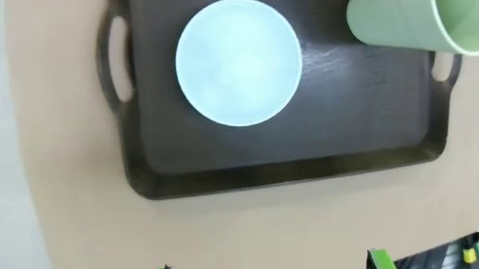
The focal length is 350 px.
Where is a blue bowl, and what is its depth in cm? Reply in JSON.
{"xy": [238, 50], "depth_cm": 34.7}
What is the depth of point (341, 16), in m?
0.390
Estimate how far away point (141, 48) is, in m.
0.332
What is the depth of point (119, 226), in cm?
37.0
